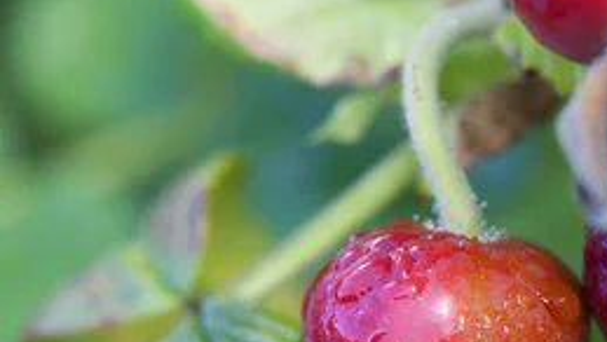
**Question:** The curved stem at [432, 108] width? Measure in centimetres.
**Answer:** 0.3 centimeters.

